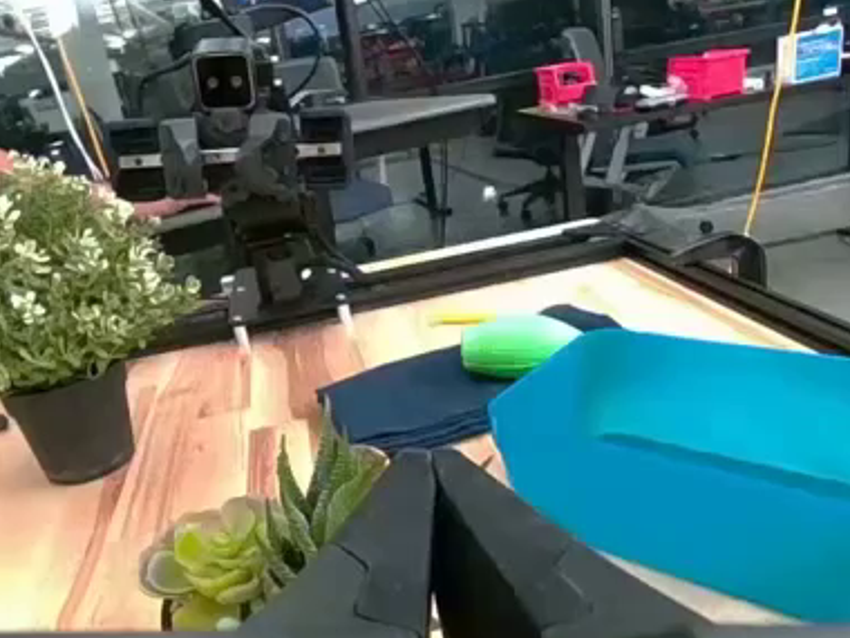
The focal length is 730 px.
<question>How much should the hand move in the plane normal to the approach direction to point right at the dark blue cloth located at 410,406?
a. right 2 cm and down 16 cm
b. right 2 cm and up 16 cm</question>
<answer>a</answer>
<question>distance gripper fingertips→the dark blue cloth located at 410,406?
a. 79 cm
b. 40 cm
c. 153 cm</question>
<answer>b</answer>
